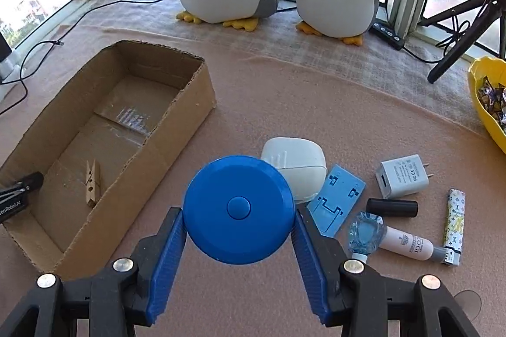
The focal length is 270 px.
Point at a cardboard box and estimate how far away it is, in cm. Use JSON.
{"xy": [130, 110], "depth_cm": 32.0}
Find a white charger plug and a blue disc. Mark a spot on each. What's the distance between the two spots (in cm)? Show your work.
White charger plug: pixel (402, 177), depth ≈ 21.9 cm
Blue disc: pixel (237, 204), depth ≈ 11.1 cm
Offset across the image ≈ 15.5 cm
Depth offset = 21.9 - 11.1 = 10.8 cm
Distance = √(offset across the image² + depth offset²) = √(15.5² + 10.8²) = 18.9 cm
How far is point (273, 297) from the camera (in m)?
0.198
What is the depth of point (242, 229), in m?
0.109
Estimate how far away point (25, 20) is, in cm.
46.4
